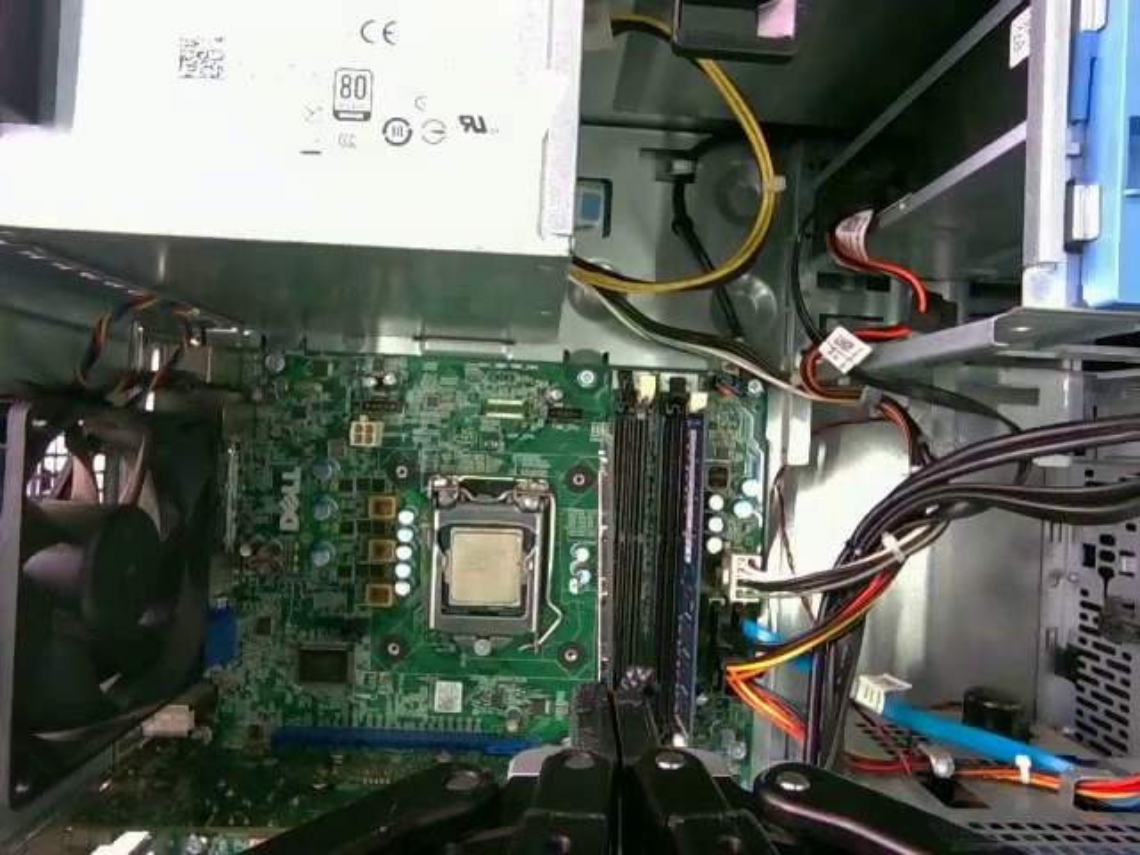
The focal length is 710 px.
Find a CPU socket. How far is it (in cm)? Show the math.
Position in the image: (492, 551)
Edges: (491, 478), (491, 643)
Size in pixels = 643 - 478 = 165 px
Actual size: about 7.0 cm
Distance = focal length * actual size / size in pixels = 710 * 7.0 / 165 = 30.1 cm
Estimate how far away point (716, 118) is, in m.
0.303
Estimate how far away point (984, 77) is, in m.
0.192
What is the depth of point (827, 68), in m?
0.252
